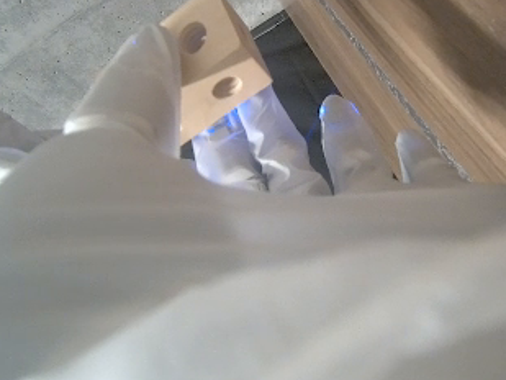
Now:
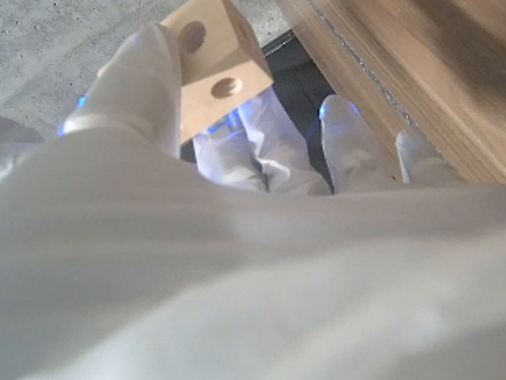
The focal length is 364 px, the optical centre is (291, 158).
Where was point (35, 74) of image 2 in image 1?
[20, 50]
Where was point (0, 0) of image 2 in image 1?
out of view
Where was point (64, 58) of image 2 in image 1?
[51, 33]
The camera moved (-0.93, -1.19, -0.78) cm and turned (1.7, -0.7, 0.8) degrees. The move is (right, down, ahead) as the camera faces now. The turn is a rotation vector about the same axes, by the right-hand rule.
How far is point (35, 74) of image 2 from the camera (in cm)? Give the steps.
Same point in image 1: (20, 50)
Lens distortion: small, but non-square pixels can throw off triangulation
Estimated depth ~ 78.2 cm
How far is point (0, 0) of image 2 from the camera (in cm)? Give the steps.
Same point in image 1: out of view, so can't triangulate
Estimated depth ~ 67.1 cm
